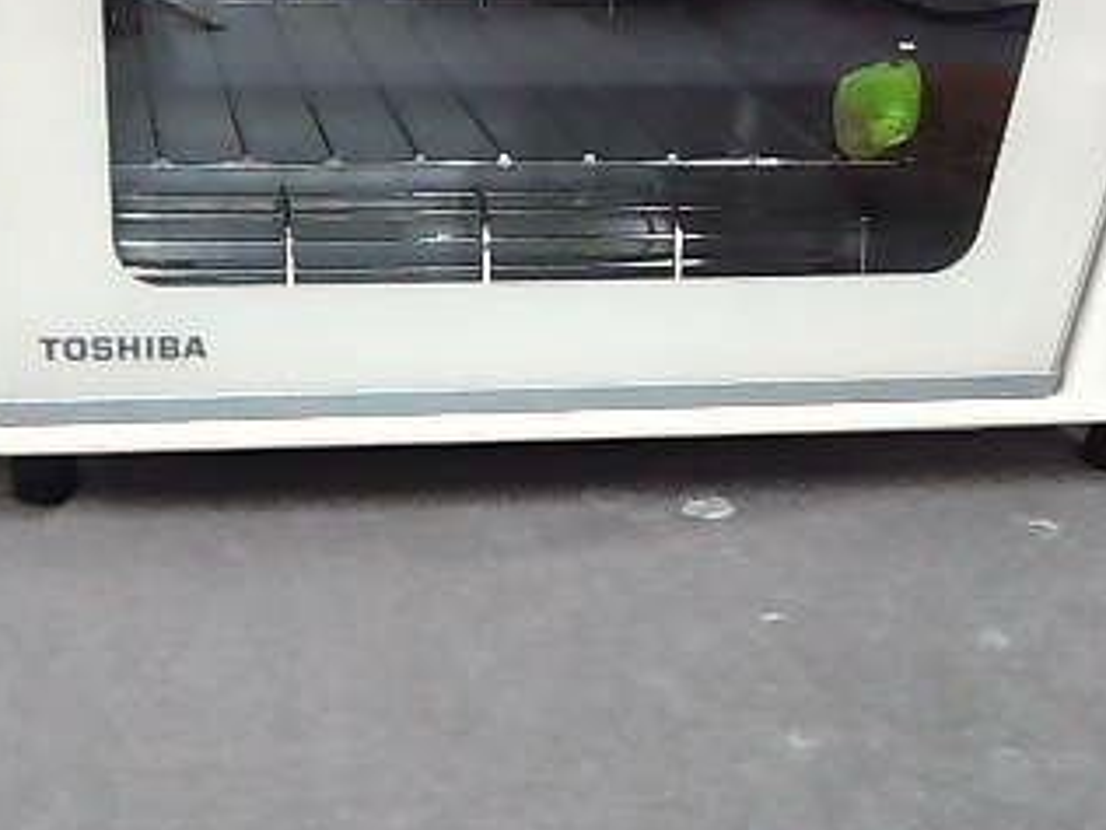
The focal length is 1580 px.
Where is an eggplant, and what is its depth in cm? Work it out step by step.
Pixel: (876, 110)
Opposite edges: (878, 64), (878, 159)
Apparent size = 159 - 64 = 95 px
Physical size: about 2.3 cm
Depth = focal length * physical size / apparent size = 1580 * 2.3 / 95 = 38.3 cm
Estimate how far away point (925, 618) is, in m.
0.40
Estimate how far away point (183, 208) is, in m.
0.38
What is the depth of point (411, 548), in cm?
42.8
